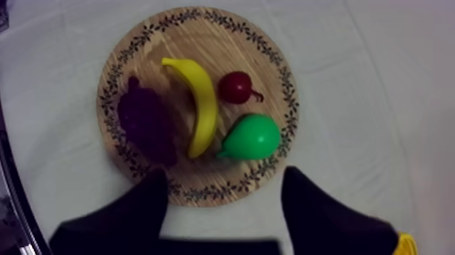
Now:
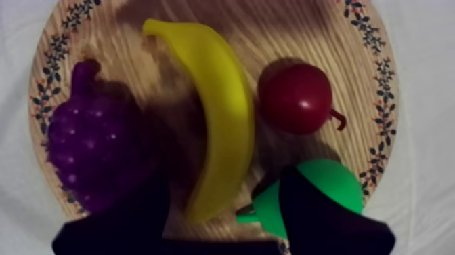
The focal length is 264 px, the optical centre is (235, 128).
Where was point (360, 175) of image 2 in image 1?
[282, 130]
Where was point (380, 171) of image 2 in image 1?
[295, 127]
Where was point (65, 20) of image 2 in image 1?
[119, 57]
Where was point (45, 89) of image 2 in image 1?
[108, 91]
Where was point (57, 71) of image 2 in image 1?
[116, 82]
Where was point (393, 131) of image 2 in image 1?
[297, 104]
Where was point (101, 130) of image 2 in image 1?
[149, 100]
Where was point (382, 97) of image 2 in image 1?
[285, 87]
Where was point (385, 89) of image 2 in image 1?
[286, 82]
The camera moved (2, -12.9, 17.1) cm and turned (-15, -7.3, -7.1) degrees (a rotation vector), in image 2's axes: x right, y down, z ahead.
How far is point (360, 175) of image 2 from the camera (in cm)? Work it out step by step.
In image 1: (282, 130)
Lens distortion: too large to triangulate
Depth: about 20.7 cm
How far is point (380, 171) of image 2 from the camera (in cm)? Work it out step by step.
In image 1: (295, 127)
Lens distortion: too large to triangulate
Depth: about 20.7 cm
